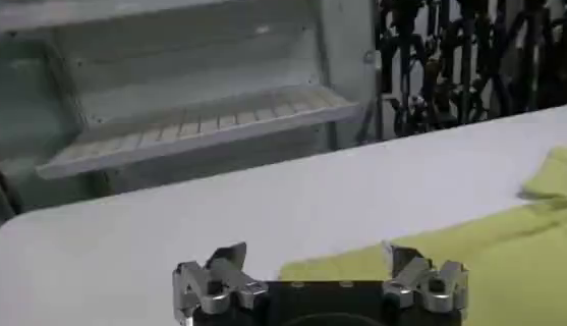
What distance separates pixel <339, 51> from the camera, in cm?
110.2cm
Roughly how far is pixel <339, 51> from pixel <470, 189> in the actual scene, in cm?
82.4cm
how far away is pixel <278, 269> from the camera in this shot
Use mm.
310mm
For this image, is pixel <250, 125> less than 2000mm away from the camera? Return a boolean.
true
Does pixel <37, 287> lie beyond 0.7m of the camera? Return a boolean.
false
